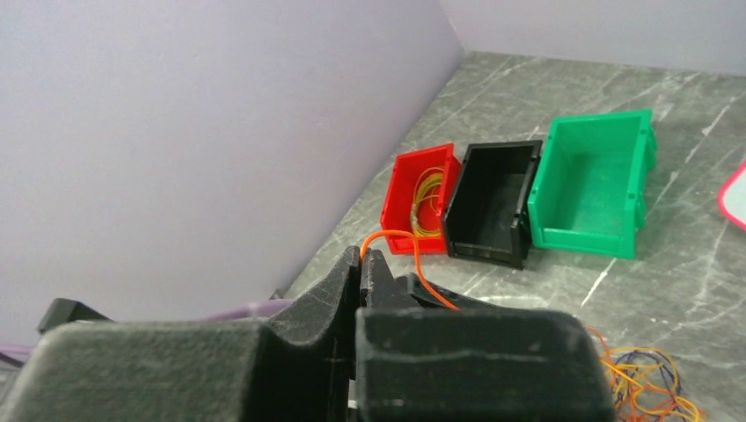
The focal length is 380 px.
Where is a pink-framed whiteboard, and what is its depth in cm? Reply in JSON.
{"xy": [728, 202], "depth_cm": 41.8}
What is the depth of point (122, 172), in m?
0.610
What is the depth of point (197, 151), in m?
0.660
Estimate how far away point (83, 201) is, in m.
0.593
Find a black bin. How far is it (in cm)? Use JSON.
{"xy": [486, 217], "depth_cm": 62.4}
